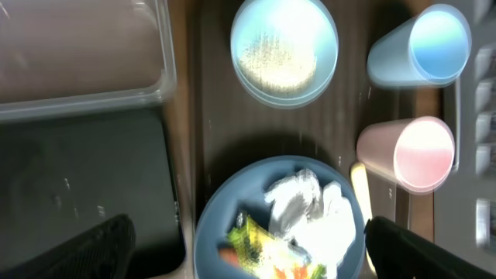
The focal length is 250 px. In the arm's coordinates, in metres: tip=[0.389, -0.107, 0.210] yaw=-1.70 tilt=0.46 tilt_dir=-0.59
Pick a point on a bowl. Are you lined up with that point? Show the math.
Bowl: pixel (242, 190)
Where the gripper would land: (210, 159)
Gap right in the image ≈ 0.037 m
Gap up in the image ≈ -0.036 m
Image right, in the arm's axes = (cos(yaw), sin(yaw)) = (cos(-1.70), sin(-1.70)) = (-0.129, -0.992)
Image up, in the arm's axes = (-sin(yaw), cos(yaw)) = (0.992, -0.129)
Move = gap right × image right + gap up × image up = 0.037 × (-0.129, -0.992) + (-0.036) × (0.992, -0.129) = (-0.040, -0.032) m
New position = tip + move = (0.389, -0.107) + (-0.040, -0.032) = (0.349, -0.139) m
Distance to move = √((-0.040)² + (-0.032)²) = 0.051 m
Lined up (within 0.02 m)? 0.051 ≥ 0.02, so no
